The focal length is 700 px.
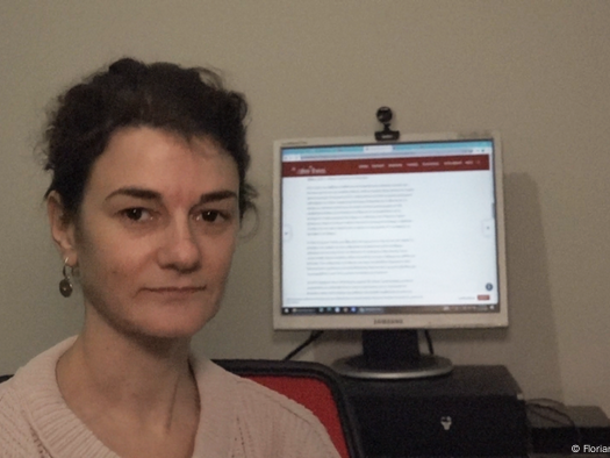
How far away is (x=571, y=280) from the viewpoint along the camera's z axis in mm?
1578

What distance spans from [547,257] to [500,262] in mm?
194

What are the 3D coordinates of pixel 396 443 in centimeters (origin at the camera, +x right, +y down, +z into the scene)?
(17, 39, 129)

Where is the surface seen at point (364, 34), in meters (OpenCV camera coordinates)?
(0.14, -0.45, 1.62)

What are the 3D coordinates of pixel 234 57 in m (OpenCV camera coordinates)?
(-0.17, -0.40, 1.64)

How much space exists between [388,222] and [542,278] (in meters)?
0.39

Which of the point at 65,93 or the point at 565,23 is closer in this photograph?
the point at 65,93

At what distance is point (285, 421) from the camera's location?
3.10ft

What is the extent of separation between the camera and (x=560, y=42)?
5.19 ft

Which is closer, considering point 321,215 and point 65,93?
point 65,93

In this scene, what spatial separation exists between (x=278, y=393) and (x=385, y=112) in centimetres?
81

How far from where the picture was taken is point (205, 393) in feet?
3.09

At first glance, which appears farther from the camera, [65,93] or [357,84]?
[357,84]

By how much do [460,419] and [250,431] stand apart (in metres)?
0.51

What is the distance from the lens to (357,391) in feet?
4.34

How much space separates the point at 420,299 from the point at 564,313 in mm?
361

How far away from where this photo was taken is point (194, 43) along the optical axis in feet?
5.41

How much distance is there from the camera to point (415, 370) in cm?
141

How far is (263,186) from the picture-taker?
1.63 meters

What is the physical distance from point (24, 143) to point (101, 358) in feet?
3.30

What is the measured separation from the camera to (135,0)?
167 cm
